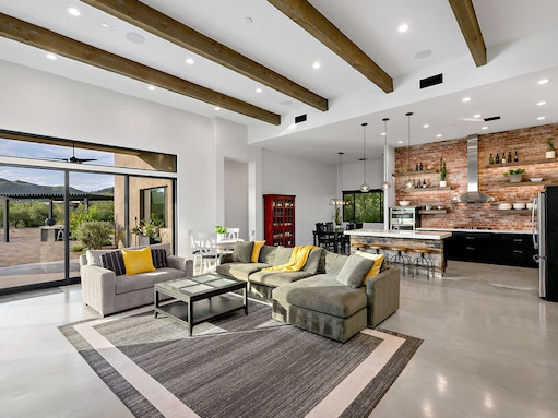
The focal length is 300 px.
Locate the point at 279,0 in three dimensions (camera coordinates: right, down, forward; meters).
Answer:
(0.00, -2.23, 3.31)

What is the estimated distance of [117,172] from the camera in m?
6.36

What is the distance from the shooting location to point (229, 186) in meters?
9.62

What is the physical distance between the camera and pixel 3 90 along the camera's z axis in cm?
502

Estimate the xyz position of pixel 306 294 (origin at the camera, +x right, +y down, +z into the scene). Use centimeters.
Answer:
(32, 100, 354)

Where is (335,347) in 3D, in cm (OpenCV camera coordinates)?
(58, 143, 310)

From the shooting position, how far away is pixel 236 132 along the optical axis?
27.9 feet

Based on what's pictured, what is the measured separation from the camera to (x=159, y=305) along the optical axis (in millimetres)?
4391

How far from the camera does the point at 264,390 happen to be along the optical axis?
7.76 ft

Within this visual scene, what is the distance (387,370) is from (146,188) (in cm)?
620

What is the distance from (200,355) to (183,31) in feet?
13.2

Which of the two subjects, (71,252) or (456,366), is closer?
(456,366)

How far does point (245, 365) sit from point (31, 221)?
525 cm

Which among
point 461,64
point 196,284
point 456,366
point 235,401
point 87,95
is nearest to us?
point 235,401

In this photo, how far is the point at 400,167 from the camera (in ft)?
31.7

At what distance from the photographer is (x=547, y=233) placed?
4.70m

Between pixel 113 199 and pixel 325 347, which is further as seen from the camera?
pixel 113 199

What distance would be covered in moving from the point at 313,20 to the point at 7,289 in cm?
635

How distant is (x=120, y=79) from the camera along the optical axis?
18.7 feet

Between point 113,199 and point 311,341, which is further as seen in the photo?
point 113,199

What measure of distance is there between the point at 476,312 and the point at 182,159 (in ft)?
21.5

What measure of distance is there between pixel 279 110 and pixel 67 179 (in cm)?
483

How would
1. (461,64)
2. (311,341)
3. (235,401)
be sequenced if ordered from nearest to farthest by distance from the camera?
(235,401) → (311,341) → (461,64)
